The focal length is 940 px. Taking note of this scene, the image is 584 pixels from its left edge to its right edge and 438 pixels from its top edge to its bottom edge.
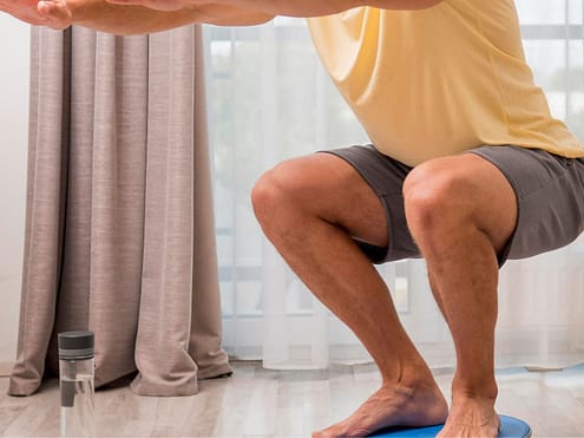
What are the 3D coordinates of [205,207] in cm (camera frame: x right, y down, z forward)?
(-23, -3, 248)

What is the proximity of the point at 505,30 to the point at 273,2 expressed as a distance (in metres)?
0.56

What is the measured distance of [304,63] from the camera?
2.55 meters

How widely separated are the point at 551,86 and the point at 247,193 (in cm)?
87

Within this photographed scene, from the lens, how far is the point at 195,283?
98.7 inches

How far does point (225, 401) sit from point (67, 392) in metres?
0.70

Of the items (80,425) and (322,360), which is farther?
(322,360)

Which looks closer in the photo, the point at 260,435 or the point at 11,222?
the point at 260,435

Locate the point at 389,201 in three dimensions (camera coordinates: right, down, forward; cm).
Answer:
(17, -3, 168)

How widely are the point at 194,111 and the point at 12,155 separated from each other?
20.2 inches

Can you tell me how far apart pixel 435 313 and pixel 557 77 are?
0.72 m

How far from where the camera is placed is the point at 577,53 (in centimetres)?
254

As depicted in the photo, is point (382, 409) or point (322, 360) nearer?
point (382, 409)

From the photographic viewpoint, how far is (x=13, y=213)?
252cm

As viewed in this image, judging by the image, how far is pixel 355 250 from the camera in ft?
5.51

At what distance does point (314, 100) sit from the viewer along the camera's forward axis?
256 cm

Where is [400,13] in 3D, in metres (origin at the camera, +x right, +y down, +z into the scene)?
(0.18, -0.34, 1.57)

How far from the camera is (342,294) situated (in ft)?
5.48

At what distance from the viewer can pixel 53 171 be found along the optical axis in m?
2.38

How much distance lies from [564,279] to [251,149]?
0.92 m

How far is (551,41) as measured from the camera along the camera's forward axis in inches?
100
